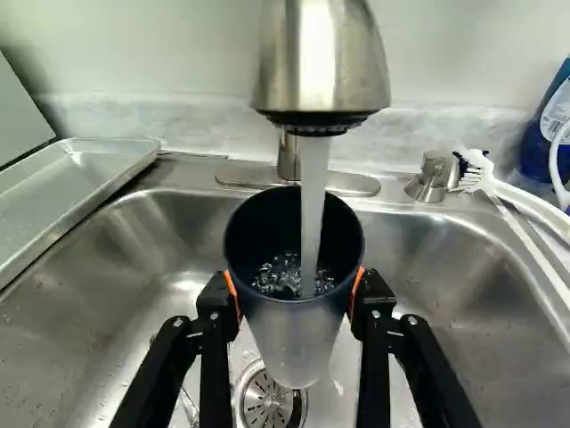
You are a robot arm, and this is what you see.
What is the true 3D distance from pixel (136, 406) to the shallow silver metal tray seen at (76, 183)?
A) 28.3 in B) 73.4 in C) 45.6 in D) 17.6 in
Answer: D
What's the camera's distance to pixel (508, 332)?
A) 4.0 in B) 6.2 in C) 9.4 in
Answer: C
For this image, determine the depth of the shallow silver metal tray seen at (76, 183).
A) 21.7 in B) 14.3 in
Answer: B
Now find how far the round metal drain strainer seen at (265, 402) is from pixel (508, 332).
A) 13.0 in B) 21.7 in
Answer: A
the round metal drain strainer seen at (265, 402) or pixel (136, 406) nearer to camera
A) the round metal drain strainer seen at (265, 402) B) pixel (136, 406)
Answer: B
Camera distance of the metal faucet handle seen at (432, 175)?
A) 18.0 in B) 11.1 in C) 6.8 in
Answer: B
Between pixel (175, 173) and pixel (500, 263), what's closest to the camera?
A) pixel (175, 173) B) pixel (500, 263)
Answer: B
